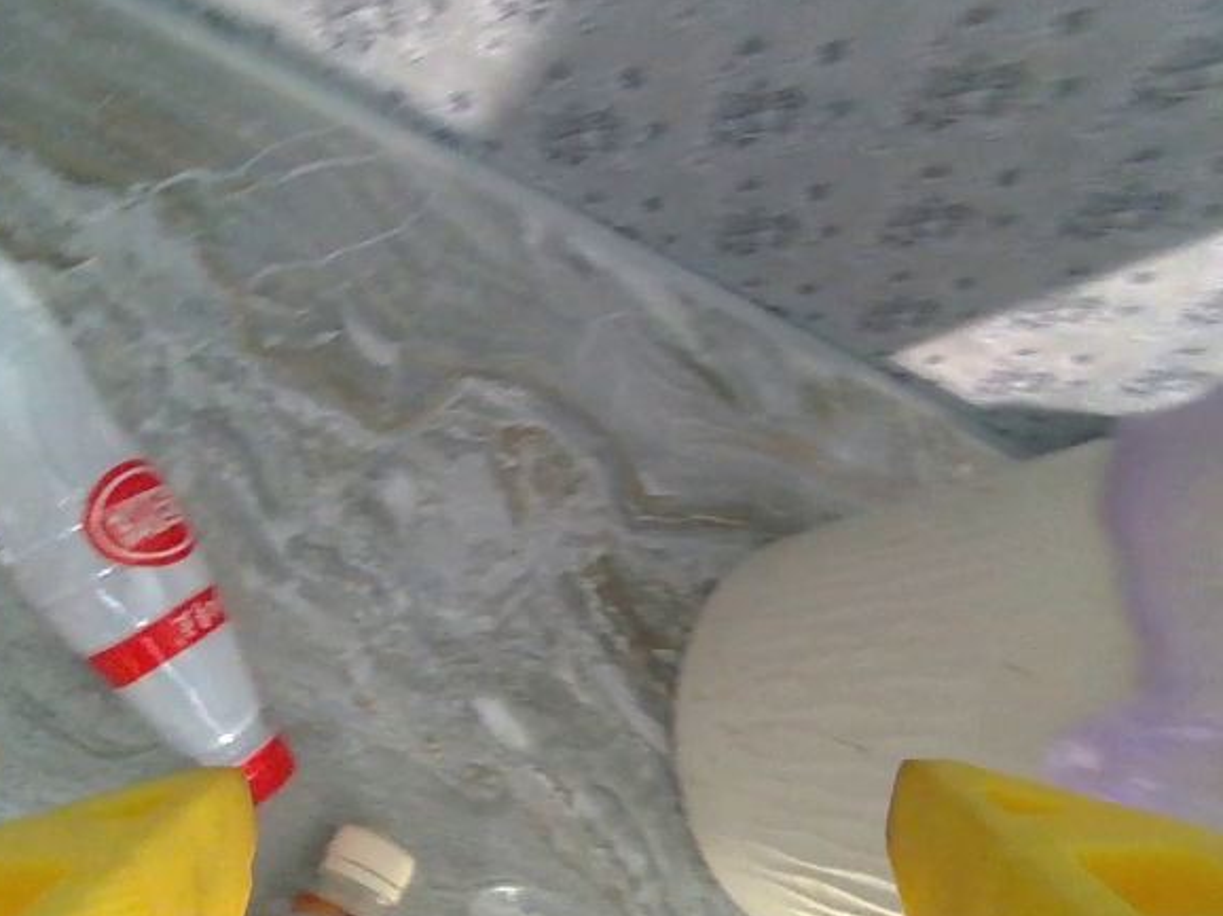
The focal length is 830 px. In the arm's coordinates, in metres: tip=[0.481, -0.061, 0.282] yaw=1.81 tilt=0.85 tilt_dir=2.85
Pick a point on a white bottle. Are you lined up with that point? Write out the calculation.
White bottle: at (81, 519)
Going straight down, the gripper lands at: (238, 751)
Error right in the image ~ -0.057 m
Error up in the image ~ 0.071 m
Image right, in the arm's axes = (cos(yaw), sin(yaw)) = (cos(1.81), sin(1.81)) = (-0.237, 0.972)
Image up, in the arm's axes = (-sin(yaw), cos(yaw)) = (-0.972, -0.237)
Move = error right * image right + error up * image up = -0.057 * (-0.237, 0.972) + 0.071 * (-0.972, -0.237) = (-0.056, -0.072) m
Target = tip + move = (0.481, -0.061) + (-0.056, -0.072) = (0.425, -0.133) m
Distance to move = sqrt((-0.056)**2 + (-0.072)**2) = 0.091 m
Lined up (within 0.02 m)? 0.091 >= 0.02, so no
